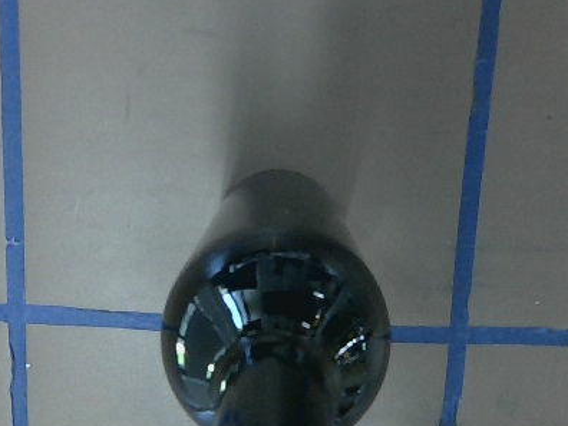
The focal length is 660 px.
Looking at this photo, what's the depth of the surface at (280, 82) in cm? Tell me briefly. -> The camera is 33.6 centimeters from the surface at (280, 82).
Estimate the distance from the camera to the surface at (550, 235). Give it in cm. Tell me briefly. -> The depth is 35.5 centimeters.
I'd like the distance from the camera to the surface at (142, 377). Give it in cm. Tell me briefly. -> The surface at (142, 377) sits about 36.9 centimeters away.
